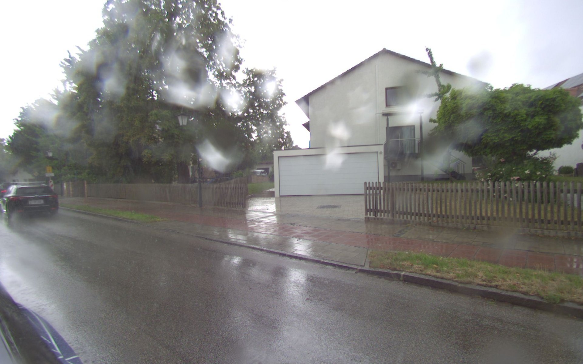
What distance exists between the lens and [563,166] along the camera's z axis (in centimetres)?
901

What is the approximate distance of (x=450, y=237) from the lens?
23.9 feet

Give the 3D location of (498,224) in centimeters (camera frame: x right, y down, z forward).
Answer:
(482, 97, 691)

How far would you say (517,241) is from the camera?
656cm

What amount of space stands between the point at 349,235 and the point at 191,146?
34.1 ft

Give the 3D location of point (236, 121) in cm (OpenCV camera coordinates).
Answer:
(-336, -381, 2003)

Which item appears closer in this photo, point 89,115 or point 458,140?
point 458,140

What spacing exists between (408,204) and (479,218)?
164cm

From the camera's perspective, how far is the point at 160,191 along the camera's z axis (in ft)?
55.1

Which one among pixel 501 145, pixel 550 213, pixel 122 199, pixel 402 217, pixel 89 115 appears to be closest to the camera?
pixel 550 213

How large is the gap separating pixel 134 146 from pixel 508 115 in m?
19.5

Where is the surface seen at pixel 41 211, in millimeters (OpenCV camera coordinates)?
(-10079, 1216, 12423)

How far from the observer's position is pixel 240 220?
1024 cm

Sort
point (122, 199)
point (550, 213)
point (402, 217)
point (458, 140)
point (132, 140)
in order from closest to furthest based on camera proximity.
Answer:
point (550, 213) < point (402, 217) < point (458, 140) < point (132, 140) < point (122, 199)

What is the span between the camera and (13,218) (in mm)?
11844

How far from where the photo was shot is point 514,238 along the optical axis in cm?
656

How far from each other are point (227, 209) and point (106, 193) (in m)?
13.7

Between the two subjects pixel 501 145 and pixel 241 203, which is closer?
pixel 501 145

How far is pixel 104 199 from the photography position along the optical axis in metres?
22.1

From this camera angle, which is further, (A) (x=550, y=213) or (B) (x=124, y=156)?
(B) (x=124, y=156)

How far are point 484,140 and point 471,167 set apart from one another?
35.8ft

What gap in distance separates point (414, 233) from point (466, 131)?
4.84m

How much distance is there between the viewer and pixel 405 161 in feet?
70.4
